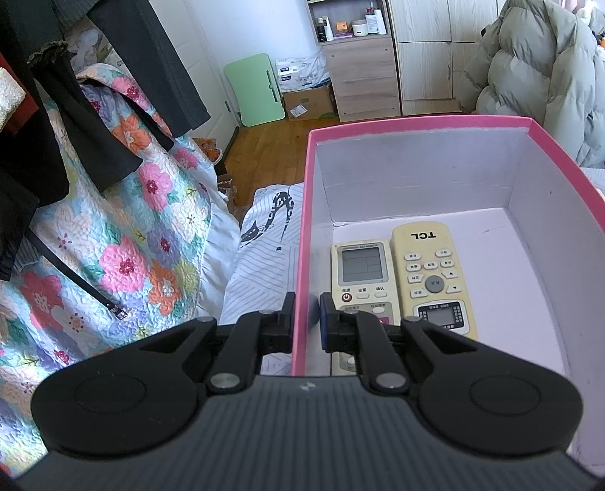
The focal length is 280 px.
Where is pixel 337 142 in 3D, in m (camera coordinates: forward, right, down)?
(0.219, 0.029, -0.076)

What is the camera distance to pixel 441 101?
1.675 m

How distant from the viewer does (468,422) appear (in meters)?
0.041

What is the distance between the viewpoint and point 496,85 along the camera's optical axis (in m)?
0.715

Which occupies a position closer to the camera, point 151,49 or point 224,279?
point 151,49

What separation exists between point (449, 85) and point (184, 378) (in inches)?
84.17

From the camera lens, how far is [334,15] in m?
1.496

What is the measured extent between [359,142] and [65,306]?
2.474 ft

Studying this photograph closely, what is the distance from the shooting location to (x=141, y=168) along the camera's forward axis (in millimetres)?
826

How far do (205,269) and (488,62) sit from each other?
1.444 meters

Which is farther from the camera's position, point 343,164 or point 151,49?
point 151,49

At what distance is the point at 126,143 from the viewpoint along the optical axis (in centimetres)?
76.2

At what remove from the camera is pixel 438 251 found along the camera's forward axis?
22.5 centimetres

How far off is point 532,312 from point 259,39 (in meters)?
2.290

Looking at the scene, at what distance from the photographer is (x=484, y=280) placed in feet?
0.704

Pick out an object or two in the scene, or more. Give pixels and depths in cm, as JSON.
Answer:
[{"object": "pink box", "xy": [416, 127], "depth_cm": 20.1}, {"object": "universal remote", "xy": [361, 272], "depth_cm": 23.2}, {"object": "floral quilt", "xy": [125, 234], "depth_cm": 65.7}, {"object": "TCL remote", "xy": [431, 272], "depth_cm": 21.6}]

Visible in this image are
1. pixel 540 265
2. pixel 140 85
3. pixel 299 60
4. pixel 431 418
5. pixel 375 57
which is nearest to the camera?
pixel 431 418

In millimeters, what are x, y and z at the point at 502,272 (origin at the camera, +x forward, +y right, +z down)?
(213, 188, 34)
